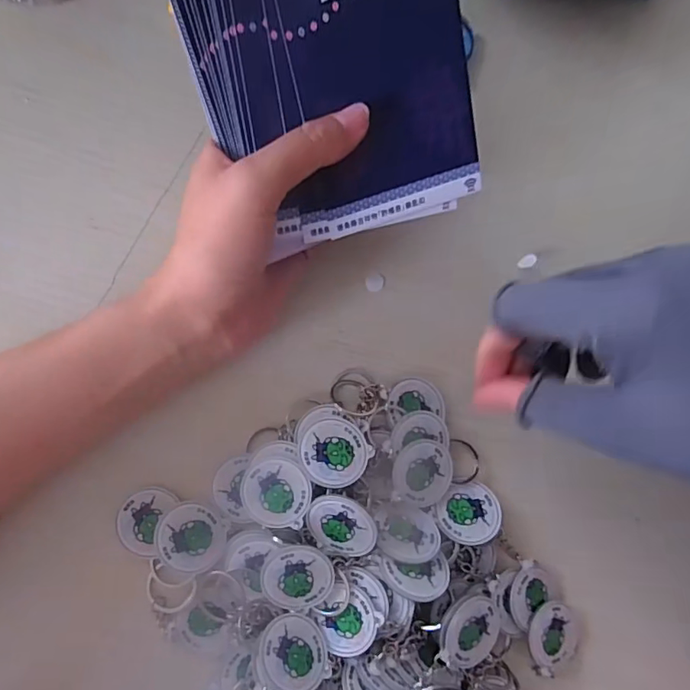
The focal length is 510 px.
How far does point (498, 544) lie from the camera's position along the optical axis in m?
0.271

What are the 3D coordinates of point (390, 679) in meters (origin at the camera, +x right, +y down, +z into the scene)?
(0.021, 0.154, 0.222)

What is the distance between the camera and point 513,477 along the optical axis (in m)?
0.280

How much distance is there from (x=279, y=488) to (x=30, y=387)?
0.116 m

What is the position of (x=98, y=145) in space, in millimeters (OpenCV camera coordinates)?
(-125, -98, 260)

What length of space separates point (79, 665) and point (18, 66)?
11.53 inches

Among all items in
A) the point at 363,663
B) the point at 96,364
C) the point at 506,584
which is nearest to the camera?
the point at 96,364

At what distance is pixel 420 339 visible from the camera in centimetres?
28.5

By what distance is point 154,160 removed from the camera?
10.37 inches

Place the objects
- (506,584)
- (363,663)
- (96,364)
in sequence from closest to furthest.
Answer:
1. (96,364)
2. (363,663)
3. (506,584)

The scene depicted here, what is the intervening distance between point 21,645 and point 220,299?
18.8 cm

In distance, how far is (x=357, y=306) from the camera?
0.275 metres

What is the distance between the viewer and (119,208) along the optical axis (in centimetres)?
25.5

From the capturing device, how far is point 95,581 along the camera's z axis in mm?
219

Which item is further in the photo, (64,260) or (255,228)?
(64,260)

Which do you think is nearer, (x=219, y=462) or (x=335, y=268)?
(x=219, y=462)

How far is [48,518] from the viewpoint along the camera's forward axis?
0.216 meters

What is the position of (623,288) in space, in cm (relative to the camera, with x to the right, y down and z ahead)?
(8.8, -1.6, 18.3)

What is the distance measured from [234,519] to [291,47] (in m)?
0.203

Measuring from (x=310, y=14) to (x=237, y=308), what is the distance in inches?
4.46

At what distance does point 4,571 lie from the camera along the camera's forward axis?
21.2 centimetres

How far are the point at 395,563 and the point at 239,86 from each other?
212 mm
